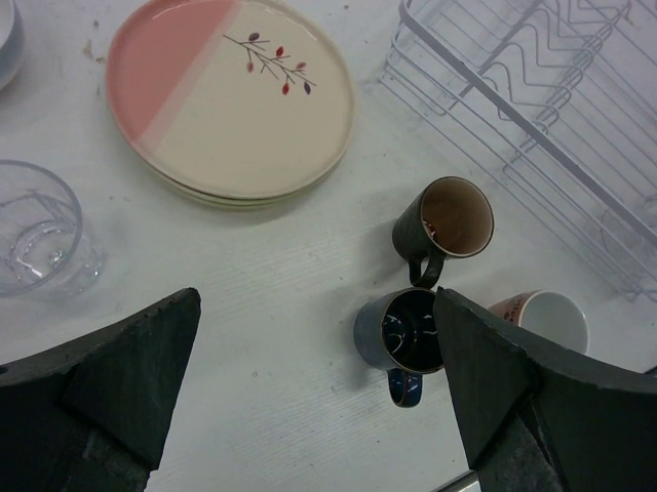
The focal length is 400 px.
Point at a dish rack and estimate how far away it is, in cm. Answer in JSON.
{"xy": [516, 81], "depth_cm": 48.8}
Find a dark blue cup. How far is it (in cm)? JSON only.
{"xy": [395, 333], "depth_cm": 34.1}
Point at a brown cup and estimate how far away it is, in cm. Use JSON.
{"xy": [448, 222], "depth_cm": 37.6}
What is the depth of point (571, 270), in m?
0.441
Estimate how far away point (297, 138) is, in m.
0.346
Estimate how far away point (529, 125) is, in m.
0.326
